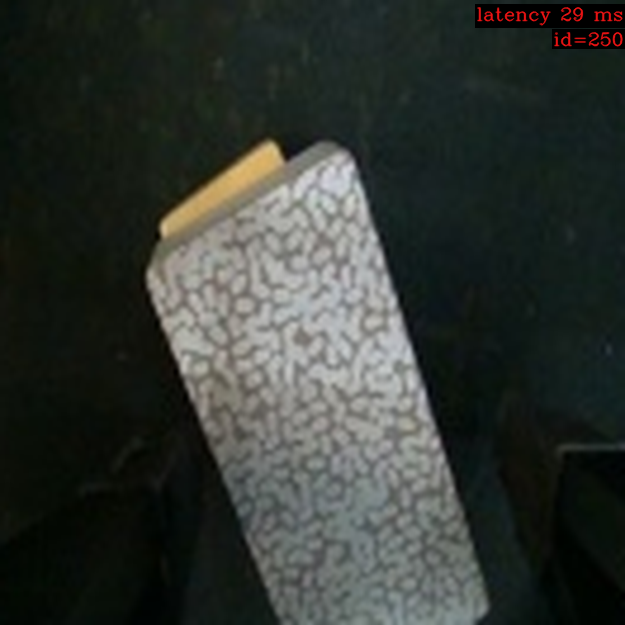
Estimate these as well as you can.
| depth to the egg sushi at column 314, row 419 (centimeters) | 13.0 |
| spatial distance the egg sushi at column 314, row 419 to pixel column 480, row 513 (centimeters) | 6.2 |
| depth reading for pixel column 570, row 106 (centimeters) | 16.4 |
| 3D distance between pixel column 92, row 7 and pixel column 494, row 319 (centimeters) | 9.9 |
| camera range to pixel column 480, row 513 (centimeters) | 17.3 |
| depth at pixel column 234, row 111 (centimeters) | 15.5 |
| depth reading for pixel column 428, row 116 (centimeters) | 16.1 |
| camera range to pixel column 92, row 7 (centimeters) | 15.0 |
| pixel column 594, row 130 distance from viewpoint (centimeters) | 16.6 |
